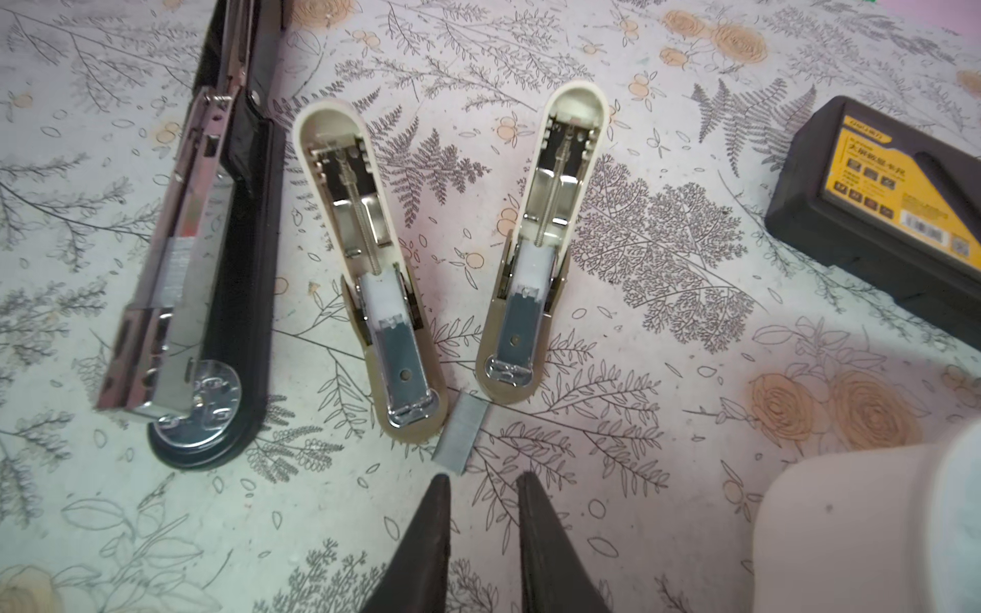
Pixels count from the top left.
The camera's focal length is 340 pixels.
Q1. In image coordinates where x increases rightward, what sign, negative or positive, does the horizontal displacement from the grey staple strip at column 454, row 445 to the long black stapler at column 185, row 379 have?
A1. Negative

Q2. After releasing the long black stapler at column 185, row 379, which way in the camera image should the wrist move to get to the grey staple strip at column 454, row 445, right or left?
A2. Right

